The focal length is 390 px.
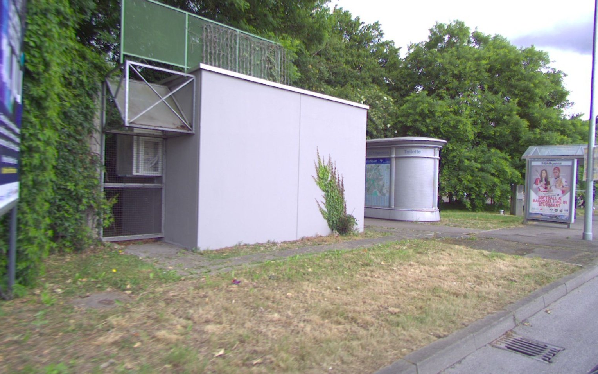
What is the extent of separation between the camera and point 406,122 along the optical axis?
68.4 ft

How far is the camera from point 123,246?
7193 mm

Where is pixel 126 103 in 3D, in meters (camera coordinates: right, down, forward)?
(-3.03, -1.41, 6.71)

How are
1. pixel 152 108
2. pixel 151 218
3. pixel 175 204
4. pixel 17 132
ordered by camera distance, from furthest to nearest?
pixel 151 218 → pixel 175 204 → pixel 152 108 → pixel 17 132

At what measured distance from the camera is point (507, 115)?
66.3 feet

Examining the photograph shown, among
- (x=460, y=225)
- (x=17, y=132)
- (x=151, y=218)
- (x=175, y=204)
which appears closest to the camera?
(x=17, y=132)

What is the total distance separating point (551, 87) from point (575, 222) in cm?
954

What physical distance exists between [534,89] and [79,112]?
21919 millimetres

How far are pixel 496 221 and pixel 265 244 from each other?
9.57 metres

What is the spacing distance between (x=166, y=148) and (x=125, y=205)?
9.08 ft

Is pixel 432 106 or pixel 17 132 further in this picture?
pixel 432 106

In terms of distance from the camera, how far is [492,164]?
1931 centimetres

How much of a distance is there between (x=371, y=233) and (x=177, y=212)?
5.03 m

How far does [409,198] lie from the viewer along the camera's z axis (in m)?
13.9

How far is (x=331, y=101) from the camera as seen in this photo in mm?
9810

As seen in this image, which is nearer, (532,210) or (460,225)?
(460,225)

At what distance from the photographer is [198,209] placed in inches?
288

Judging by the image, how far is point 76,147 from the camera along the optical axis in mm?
6444

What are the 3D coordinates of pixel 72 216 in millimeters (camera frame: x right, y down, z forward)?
(-3727, 474, 6243)

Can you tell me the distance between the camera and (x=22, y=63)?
13.4 feet

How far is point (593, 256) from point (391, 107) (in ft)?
45.6

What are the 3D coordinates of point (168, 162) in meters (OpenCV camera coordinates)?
(-2.83, -0.51, 8.29)

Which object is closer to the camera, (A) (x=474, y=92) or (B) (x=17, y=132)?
(B) (x=17, y=132)
